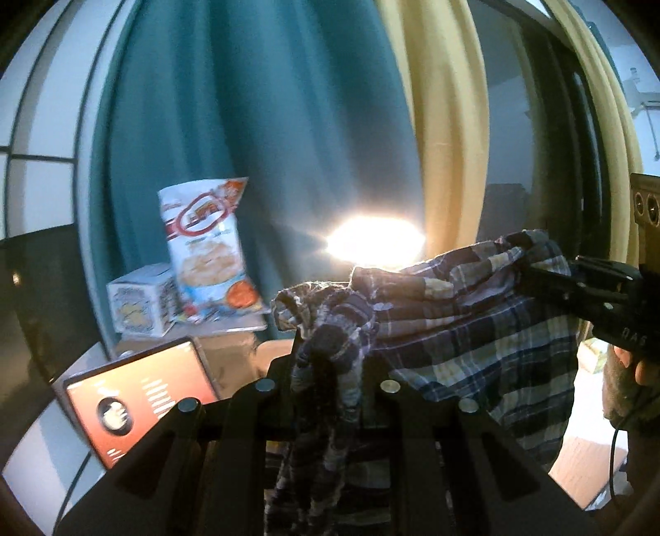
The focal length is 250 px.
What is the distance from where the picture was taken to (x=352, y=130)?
1.382 ft

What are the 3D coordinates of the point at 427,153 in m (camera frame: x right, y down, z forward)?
(0.215, -0.261, 0.472)

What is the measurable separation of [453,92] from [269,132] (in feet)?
1.313

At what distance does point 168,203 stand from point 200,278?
0.179 m

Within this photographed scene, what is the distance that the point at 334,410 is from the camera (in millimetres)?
75

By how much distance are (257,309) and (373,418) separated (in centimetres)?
45.2

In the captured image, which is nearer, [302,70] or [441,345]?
[441,345]

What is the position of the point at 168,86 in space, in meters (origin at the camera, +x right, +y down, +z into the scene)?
(-0.350, -0.416, 0.357)

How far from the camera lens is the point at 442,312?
12.1cm

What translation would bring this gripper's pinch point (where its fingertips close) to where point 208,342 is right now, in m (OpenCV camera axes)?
(-0.202, 0.081, 0.253)

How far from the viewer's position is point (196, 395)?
0.307 meters

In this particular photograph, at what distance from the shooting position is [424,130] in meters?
0.453

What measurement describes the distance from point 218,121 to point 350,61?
0.975ft

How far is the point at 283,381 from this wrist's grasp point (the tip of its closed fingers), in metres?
0.050

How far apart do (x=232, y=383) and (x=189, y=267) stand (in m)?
0.226

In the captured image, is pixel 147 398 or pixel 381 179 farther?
pixel 381 179

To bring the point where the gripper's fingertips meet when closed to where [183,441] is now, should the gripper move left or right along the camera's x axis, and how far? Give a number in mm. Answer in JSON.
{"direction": "left", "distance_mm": 40}

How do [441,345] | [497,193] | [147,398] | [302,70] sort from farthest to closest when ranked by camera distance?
[497,193]
[302,70]
[147,398]
[441,345]

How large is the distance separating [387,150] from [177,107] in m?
0.458

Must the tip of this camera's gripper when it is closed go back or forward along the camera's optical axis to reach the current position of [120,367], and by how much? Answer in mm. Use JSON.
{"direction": "forward", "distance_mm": 108}

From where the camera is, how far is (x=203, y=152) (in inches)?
17.75

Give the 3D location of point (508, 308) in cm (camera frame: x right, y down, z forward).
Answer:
(10.9, 2.0, 12.3)

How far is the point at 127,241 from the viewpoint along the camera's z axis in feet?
1.396

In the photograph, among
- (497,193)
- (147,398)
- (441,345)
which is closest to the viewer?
(441,345)

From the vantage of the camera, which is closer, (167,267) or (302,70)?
(302,70)

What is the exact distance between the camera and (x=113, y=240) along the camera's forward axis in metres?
0.393

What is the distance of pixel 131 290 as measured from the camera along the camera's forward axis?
34.5 centimetres
